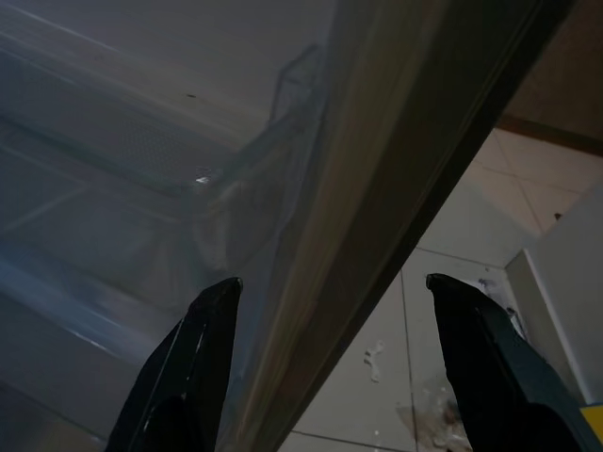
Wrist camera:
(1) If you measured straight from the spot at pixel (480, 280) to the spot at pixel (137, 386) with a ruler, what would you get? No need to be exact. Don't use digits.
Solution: One hundred fourteen centimetres
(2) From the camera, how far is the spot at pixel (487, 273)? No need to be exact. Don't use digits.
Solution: One hundred nineteen centimetres
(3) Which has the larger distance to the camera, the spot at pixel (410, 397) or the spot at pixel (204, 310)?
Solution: The spot at pixel (410, 397)
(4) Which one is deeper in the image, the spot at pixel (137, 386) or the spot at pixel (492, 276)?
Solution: The spot at pixel (492, 276)
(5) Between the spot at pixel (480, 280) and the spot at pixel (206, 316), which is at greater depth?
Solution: The spot at pixel (480, 280)
